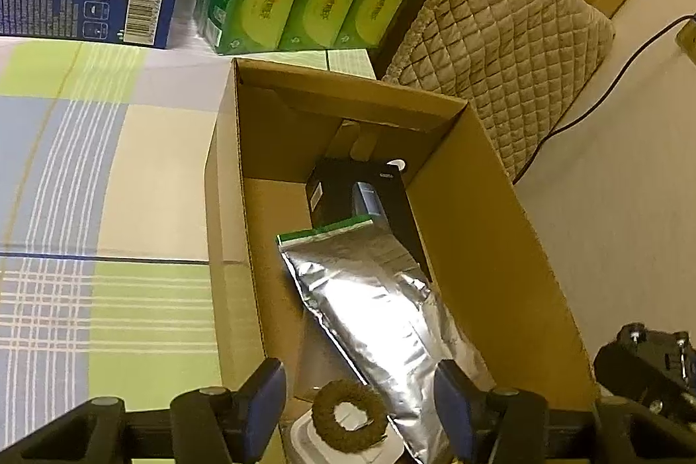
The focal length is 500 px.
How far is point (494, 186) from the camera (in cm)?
39.4
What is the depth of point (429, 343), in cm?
33.0
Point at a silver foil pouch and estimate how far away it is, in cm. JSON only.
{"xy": [354, 277], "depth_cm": 34.3}
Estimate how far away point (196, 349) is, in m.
0.341
